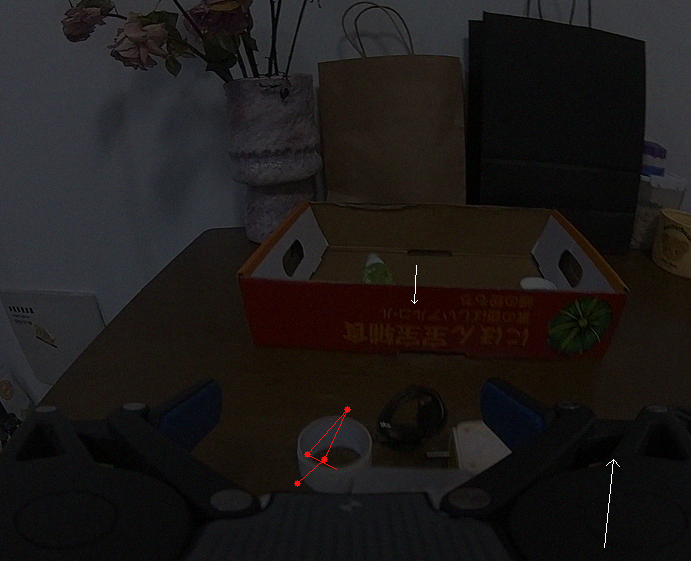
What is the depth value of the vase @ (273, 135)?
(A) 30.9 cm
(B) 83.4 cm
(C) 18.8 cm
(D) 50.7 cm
D

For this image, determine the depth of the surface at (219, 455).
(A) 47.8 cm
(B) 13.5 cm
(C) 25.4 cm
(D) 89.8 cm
C

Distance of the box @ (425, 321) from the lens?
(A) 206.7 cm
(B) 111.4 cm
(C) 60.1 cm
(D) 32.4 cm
D

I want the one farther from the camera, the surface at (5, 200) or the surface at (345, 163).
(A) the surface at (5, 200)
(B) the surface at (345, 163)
A

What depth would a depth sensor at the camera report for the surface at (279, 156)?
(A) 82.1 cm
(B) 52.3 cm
B

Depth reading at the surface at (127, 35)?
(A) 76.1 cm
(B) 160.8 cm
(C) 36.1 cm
C

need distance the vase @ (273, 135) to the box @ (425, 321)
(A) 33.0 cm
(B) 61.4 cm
A

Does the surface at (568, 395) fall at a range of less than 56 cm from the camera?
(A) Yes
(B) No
A

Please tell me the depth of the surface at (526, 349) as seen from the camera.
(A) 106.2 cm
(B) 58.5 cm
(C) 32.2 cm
C

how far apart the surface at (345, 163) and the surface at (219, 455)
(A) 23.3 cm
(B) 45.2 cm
B

